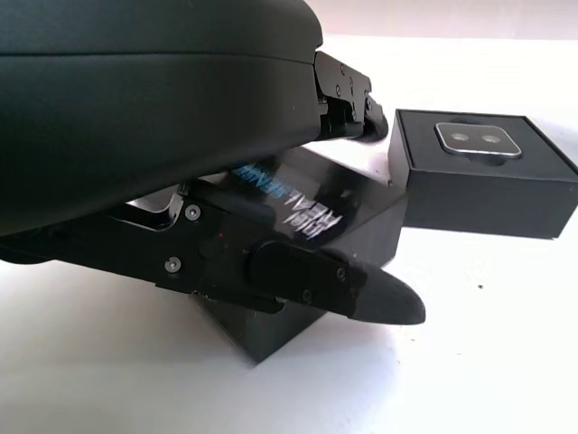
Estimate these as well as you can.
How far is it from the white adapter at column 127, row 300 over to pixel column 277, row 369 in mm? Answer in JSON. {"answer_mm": null}
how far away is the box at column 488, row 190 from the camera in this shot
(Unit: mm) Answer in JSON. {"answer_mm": 171}
